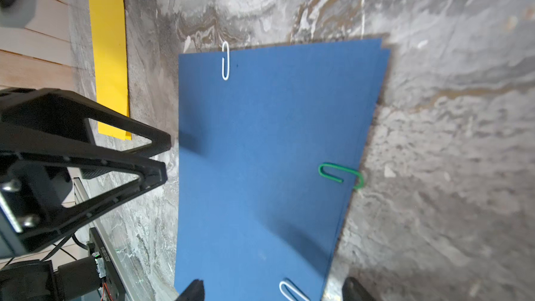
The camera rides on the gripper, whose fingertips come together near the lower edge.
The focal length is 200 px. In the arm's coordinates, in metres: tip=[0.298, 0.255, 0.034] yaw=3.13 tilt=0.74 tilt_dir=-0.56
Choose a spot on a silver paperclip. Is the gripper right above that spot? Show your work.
Silver paperclip: pixel (283, 282)
Spot straight below the gripper: (301, 268)
Offset right in the picture ≈ -0.013 m
Offset up in the picture ≈ -0.012 m
Picture right, in the arm's axes = (cos(yaw), sin(yaw)) = (cos(3.13), sin(3.13)) = (-1.000, 0.012)
Picture up, in the arm's axes = (-sin(yaw), cos(yaw)) = (-0.012, -1.000)
Move = offset right × picture right + offset up × picture up = -0.013 × (-1.000, 0.012) + (-0.012) × (-0.012, -1.000) = (0.013, 0.012) m
New position = tip + move = (0.298, 0.255) + (0.013, 0.012) = (0.311, 0.267) m
Distance to move = √(0.013² + 0.012²) = 0.018 m
Lined up (within 0.02 m)? 0.018 < 0.02, so yes
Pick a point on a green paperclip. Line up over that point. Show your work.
Green paperclip: pixel (337, 179)
Spot straight below the gripper: (301, 268)
Offset right in the picture ≈ 0.019 m
Offset up in the picture ≈ 0.049 m
Picture right, in the arm's axes = (cos(yaw), sin(yaw)) = (cos(3.13), sin(3.13)) = (-1.000, 0.012)
Picture up, in the arm's axes = (-sin(yaw), cos(yaw)) = (-0.012, -1.000)
Move = offset right × picture right + offset up × picture up = 0.019 × (-1.000, 0.012) + 0.049 × (-0.012, -1.000) = (-0.020, -0.049) m
New position = tip + move = (0.298, 0.255) + (-0.020, -0.049) = (0.278, 0.206) m
Distance to move = √((-0.020)² + (-0.049)²) = 0.053 m
Lined up already (within 0.02 m)? 0.053 ≥ 0.02, so no
